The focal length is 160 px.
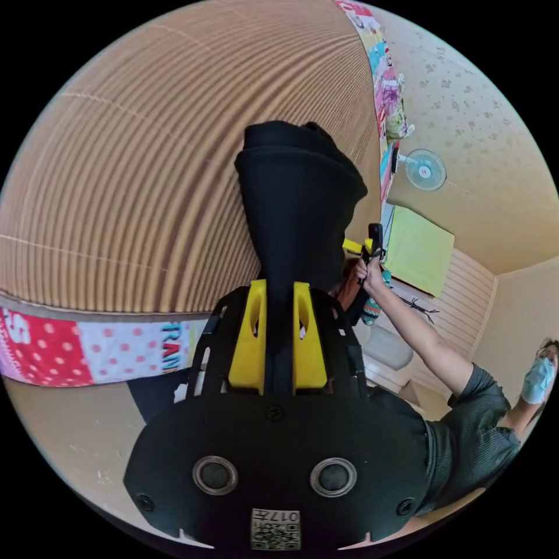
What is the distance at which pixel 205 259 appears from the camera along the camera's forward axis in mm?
111

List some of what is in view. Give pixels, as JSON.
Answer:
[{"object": "black pants", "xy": [297, 215]}]

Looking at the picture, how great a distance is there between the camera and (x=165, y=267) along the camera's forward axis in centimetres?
8.6
